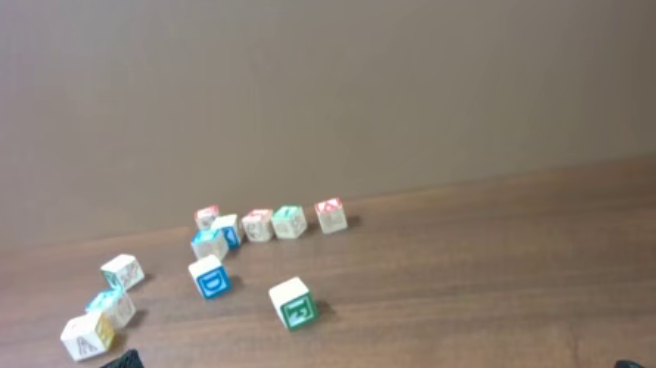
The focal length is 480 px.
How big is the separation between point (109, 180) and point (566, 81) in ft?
2.046

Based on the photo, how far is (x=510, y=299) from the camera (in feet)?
1.249

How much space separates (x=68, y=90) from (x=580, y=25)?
637 mm

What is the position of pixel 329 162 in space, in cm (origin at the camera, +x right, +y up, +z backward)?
(0.4, 2.8, -63.8)

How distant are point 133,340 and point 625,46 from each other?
23.86 inches

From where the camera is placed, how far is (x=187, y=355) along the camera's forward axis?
426mm

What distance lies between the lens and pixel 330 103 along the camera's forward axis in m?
0.605

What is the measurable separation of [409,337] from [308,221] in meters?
0.274

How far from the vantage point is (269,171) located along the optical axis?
2.165 feet

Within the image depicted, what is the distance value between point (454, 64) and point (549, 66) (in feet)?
0.356

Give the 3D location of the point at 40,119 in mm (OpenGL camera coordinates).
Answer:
(-387, 86, -691)

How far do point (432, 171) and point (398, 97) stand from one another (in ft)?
0.350

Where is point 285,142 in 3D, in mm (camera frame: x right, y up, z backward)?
(-54, 54, -638)

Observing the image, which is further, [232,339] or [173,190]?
[173,190]

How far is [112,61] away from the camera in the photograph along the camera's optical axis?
0.635 meters

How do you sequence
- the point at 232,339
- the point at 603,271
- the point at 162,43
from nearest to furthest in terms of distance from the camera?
the point at 603,271 → the point at 232,339 → the point at 162,43

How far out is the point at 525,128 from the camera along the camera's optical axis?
1.870ft

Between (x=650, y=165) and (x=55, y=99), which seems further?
(x=55, y=99)

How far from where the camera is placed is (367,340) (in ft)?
1.249

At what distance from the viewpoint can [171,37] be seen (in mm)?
607

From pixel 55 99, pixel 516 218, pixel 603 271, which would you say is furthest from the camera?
pixel 55 99

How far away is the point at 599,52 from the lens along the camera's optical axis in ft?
1.704

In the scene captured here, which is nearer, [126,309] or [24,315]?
[126,309]
